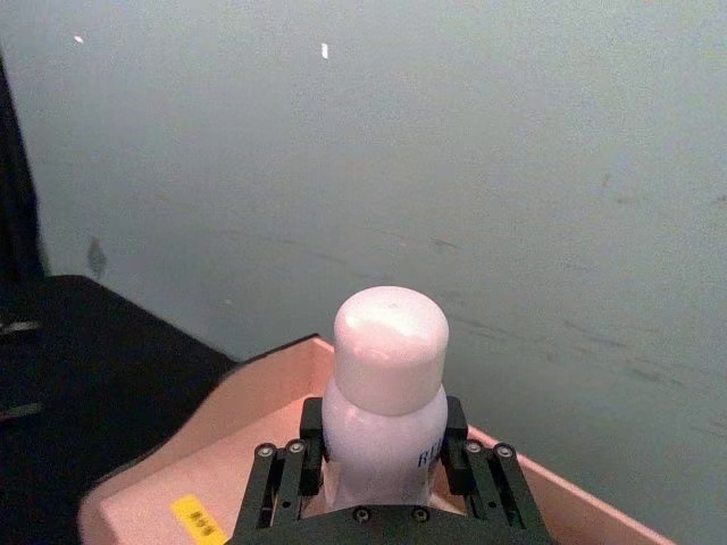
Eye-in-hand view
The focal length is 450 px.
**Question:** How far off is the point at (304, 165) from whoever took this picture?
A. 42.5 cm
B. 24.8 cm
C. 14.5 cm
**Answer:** A

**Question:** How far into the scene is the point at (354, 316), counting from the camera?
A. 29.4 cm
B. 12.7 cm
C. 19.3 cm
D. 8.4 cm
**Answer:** B

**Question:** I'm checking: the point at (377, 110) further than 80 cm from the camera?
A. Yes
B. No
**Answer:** B

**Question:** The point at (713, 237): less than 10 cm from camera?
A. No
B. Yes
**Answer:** A

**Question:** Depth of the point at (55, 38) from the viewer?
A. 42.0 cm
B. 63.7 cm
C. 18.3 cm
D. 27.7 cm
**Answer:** B

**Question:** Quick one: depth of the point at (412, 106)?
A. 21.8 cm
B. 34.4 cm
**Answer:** B

